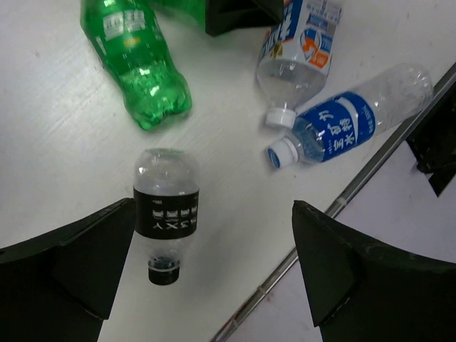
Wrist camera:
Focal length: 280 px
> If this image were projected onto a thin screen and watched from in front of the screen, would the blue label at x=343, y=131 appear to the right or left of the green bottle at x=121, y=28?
right
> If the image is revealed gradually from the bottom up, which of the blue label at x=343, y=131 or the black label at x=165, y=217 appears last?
the blue label
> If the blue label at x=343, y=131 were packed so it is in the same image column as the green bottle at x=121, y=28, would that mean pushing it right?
no
